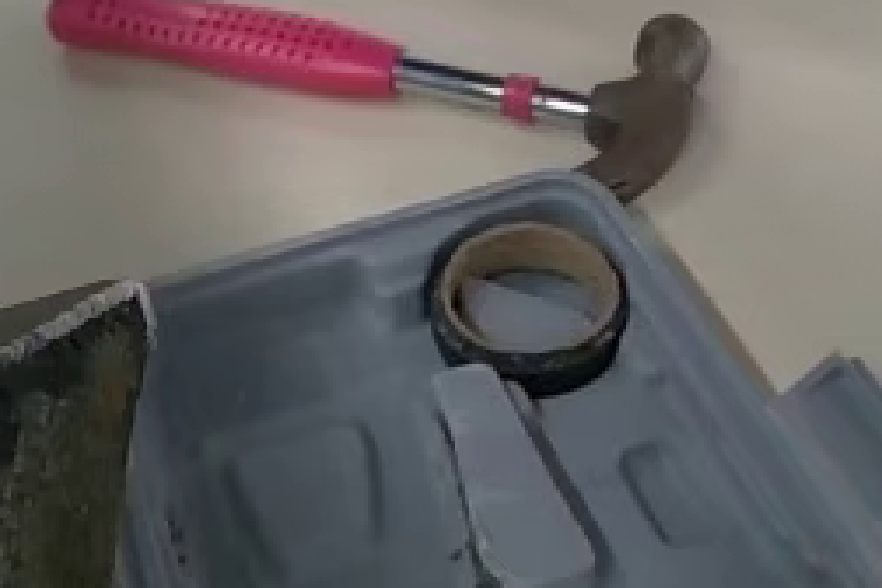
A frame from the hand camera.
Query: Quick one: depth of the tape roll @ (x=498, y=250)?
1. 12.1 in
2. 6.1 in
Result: 1
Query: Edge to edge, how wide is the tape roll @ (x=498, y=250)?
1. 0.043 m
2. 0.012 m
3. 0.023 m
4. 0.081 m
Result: 1
